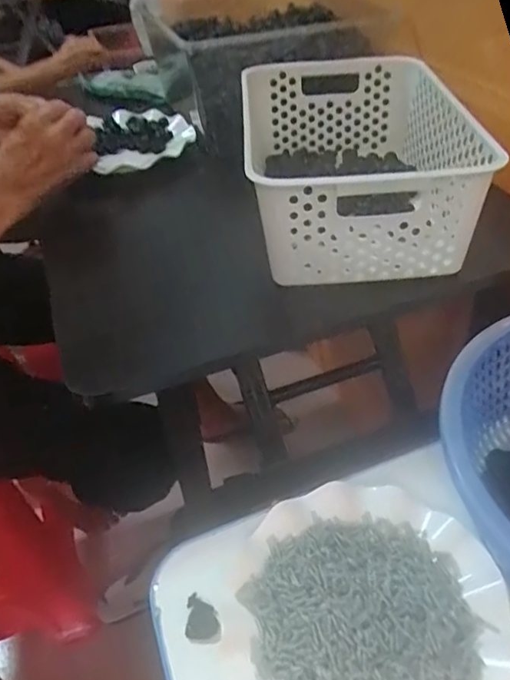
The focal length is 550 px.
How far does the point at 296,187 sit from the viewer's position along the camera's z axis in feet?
1.413

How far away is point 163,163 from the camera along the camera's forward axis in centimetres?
73.3

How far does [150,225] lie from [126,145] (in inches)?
5.41

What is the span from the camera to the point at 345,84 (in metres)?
0.680

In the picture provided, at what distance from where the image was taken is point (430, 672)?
0.329 meters

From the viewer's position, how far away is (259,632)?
1.208ft

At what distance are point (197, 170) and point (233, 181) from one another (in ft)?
0.180

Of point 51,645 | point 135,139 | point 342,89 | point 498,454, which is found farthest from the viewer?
point 51,645

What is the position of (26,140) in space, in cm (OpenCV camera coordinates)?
(-23.9, -20.9, 58.0)

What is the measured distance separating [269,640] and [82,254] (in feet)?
1.719

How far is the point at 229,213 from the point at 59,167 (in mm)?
253

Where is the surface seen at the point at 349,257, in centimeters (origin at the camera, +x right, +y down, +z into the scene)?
(8.3, -7.3, 48.1)

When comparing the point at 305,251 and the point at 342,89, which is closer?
the point at 305,251

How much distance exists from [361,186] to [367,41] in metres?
0.471

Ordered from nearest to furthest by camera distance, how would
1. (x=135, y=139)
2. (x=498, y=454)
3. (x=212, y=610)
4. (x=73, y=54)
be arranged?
(x=212, y=610)
(x=498, y=454)
(x=135, y=139)
(x=73, y=54)

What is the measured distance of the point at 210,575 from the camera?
0.412 metres

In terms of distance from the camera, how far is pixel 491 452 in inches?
18.45

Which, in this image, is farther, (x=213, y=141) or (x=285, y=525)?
(x=213, y=141)

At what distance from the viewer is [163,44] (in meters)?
1.001

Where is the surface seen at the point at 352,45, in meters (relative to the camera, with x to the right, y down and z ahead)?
(0.139, -0.418, 0.769)

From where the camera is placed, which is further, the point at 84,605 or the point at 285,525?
the point at 84,605

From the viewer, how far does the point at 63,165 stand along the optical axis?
0.627 meters

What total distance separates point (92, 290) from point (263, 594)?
53.1cm
